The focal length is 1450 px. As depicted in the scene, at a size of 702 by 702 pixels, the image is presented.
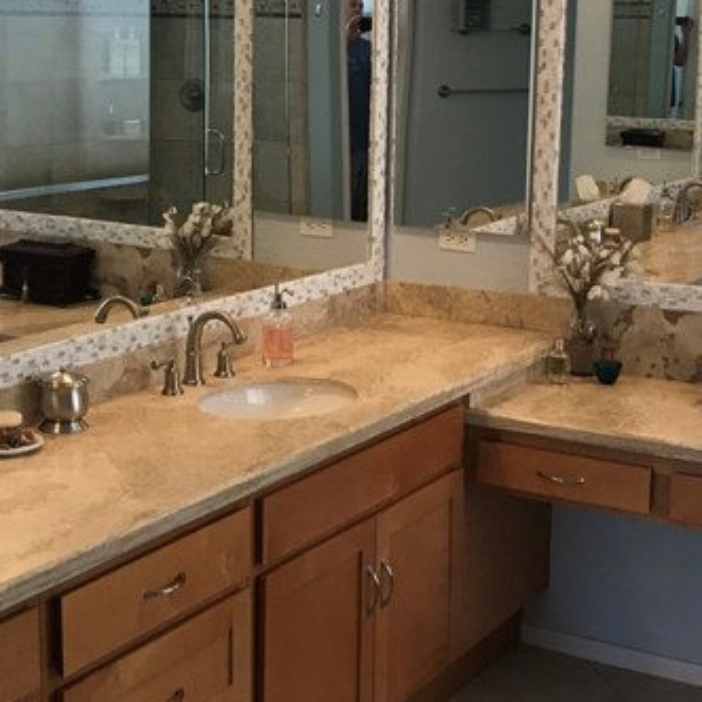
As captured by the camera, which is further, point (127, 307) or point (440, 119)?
point (440, 119)

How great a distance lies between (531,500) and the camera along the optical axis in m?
3.61

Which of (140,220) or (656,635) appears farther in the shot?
(656,635)

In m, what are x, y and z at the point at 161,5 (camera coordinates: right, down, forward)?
(-0.40, -0.74, 3.06)

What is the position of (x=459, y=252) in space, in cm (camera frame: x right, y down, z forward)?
(29, -26, 383)

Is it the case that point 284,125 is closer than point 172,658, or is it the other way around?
point 172,658

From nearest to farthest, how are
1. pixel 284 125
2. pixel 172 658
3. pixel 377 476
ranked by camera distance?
pixel 172 658
pixel 377 476
pixel 284 125

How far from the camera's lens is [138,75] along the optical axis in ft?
9.98

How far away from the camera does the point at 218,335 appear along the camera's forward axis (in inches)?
131

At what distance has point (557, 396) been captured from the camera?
3421 mm

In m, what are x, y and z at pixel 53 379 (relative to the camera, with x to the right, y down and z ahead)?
(-0.56, 0.05, 2.73)

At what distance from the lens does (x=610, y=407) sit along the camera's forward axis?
3335 mm

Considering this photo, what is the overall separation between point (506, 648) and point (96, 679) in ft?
6.23

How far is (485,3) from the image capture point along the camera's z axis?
3695 millimetres

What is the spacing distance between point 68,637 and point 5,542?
170mm

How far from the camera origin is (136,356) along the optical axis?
3074 millimetres

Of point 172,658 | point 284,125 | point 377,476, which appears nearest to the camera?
point 172,658

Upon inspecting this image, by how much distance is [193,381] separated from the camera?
3.18m

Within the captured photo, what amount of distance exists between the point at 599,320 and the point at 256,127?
3.23 feet

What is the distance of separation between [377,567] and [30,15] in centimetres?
131

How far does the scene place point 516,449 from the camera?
3.27 metres

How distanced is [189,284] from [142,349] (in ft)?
0.76

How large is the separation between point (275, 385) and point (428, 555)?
50 centimetres
